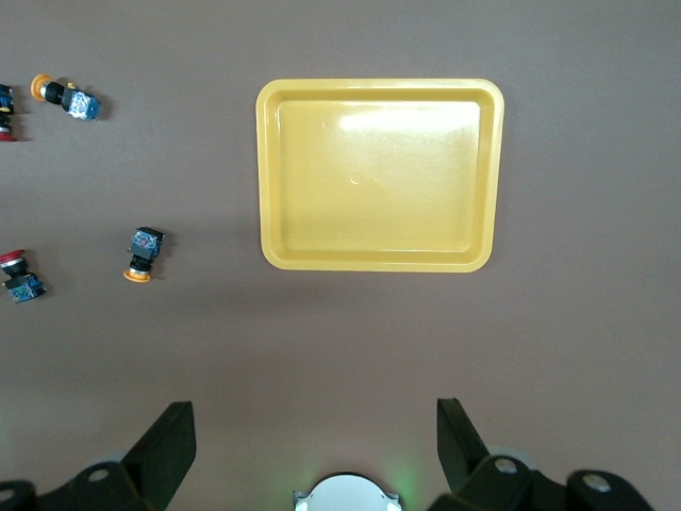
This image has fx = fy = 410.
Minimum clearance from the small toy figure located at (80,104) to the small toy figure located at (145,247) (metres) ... 0.164
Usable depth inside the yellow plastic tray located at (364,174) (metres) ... 0.026
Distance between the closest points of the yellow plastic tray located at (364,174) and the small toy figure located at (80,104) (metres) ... 0.234
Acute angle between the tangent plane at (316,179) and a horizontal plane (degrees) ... 0
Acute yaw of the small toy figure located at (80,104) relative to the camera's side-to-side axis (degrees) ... 24
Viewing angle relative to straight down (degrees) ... 14
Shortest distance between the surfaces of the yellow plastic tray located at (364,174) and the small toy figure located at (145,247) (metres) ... 0.153
